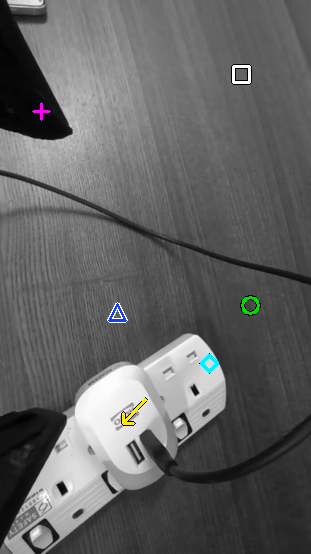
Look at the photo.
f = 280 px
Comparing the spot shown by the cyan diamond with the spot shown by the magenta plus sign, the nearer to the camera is the spot shown by the magenta plus sign.
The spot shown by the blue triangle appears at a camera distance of 9.1 in.
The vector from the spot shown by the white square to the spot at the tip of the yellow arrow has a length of 14.7 in.
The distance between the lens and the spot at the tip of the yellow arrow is 6.4 in.
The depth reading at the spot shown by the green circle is 10.5 in.
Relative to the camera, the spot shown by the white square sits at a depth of 12.6 in.
